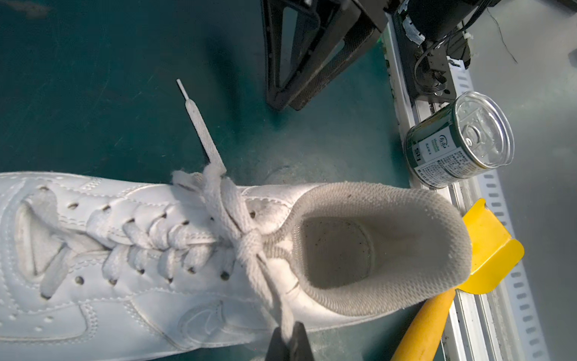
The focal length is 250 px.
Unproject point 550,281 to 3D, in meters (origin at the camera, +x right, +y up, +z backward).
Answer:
(0.320, -0.114, -0.306)

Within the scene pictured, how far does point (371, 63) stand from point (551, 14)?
0.501m

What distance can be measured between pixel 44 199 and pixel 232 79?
0.162m

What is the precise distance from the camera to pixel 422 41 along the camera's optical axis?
0.310 m

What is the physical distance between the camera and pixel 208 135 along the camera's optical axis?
0.682 feet

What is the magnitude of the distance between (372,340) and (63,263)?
8.50 inches

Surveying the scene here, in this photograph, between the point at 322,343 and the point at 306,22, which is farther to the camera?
the point at 322,343

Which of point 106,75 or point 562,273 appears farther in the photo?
point 562,273

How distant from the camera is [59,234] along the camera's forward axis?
0.340ft

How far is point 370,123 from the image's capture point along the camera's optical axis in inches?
10.75

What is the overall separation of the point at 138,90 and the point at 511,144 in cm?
33.1

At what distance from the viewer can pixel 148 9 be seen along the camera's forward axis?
0.723 ft

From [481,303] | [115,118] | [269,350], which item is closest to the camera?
[269,350]

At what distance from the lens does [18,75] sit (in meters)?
0.174

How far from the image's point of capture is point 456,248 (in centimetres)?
11.9

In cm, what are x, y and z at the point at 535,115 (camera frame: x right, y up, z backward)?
(37.6, 9.3, -39.2)

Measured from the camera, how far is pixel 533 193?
0.339m

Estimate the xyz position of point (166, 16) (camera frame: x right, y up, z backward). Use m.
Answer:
(-0.105, 0.132, -0.225)

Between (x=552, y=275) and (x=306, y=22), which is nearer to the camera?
(x=306, y=22)

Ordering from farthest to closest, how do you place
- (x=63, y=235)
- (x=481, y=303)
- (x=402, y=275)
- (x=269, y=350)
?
(x=481, y=303) → (x=402, y=275) → (x=63, y=235) → (x=269, y=350)

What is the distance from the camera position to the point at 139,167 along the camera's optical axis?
18.4cm

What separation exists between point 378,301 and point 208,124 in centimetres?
17.1

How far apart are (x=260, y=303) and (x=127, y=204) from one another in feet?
0.224
